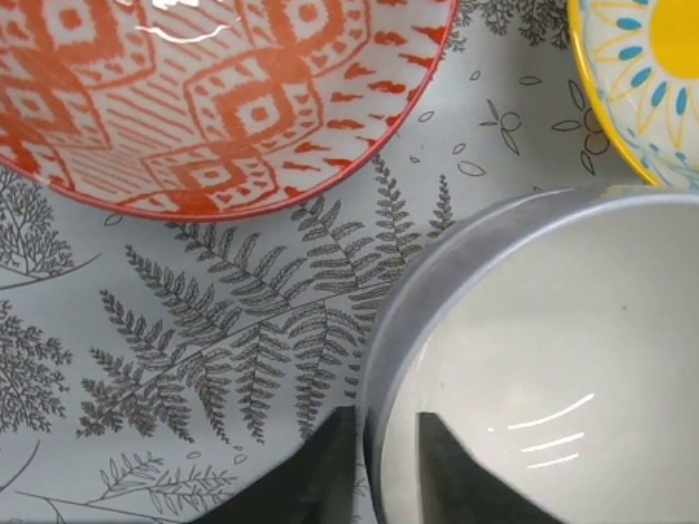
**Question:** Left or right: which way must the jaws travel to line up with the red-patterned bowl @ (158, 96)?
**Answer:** Left

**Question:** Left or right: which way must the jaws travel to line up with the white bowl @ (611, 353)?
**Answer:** Right

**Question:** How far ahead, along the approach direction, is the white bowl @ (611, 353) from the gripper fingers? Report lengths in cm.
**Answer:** Approx. 3.8 cm

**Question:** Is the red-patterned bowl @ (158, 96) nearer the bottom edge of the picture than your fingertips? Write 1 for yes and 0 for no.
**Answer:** 0

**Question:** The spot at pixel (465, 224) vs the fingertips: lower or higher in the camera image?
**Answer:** Higher

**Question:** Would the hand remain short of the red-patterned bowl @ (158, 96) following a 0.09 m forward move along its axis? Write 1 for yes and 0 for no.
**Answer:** 0

